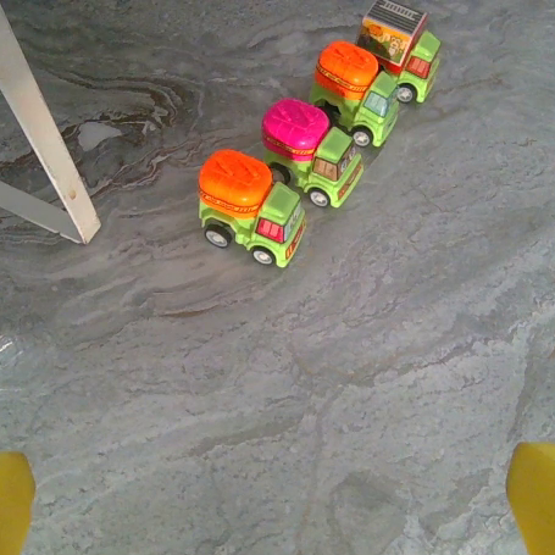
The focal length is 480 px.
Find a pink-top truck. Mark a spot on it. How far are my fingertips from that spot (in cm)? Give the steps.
Where the fingertips would meet: pixel (266, 473), depth ≈ 9.3 cm
Pink-top truck: pixel (311, 153), depth ≈ 22.0 cm
Forward = object depth − fingertip depth = 22.0 − 9.3 = 12.7 cm
Right of the fingertips ≈ 2.3 cm
Down from the fingertips ≈ -10.0 cm
Distance = √(forward² + right² + down²) = √(12.7² + 2.3² + (-10.0)²) = 16.3 cm
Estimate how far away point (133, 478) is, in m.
0.178
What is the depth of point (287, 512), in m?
0.178
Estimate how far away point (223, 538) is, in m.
0.172
